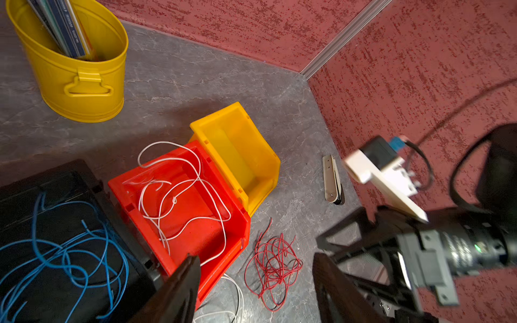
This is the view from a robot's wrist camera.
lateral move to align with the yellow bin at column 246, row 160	left by 22 mm
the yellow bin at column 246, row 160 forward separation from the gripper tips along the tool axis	301 mm
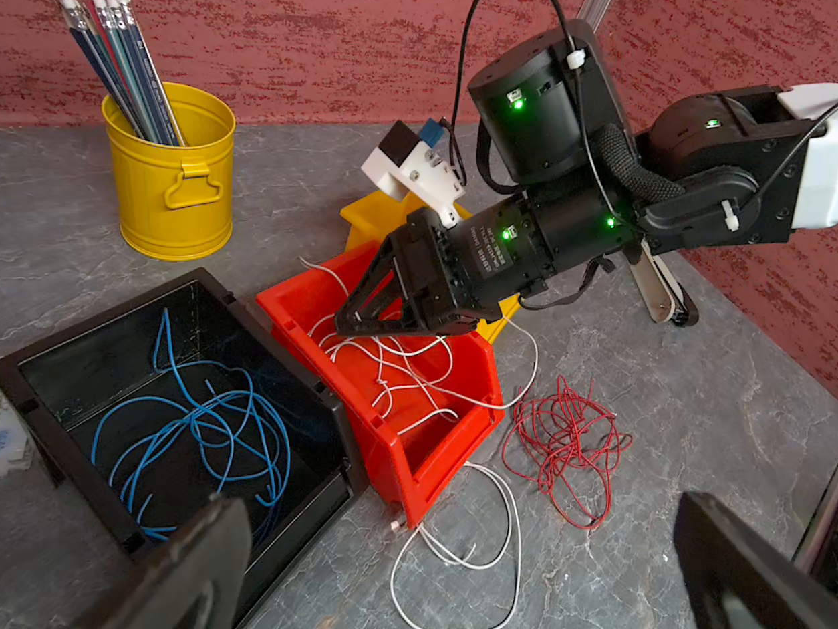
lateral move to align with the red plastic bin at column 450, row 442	left by 8 mm
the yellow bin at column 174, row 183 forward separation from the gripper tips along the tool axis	285 mm
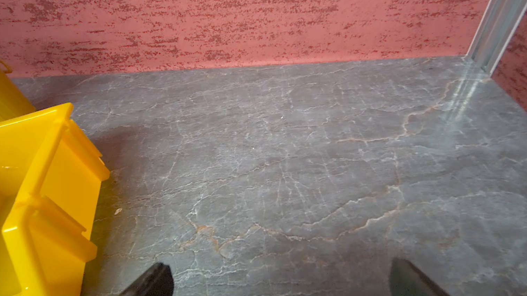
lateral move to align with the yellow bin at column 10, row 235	left by 159 mm
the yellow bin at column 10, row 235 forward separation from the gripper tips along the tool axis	38 mm
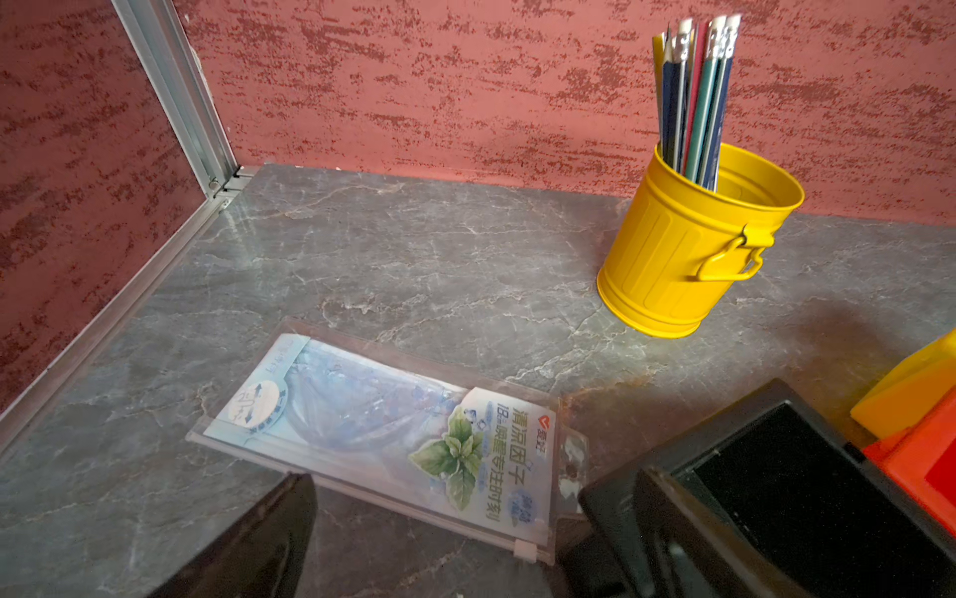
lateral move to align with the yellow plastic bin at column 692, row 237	right by 141 mm
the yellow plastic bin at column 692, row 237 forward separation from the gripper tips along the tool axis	147 mm
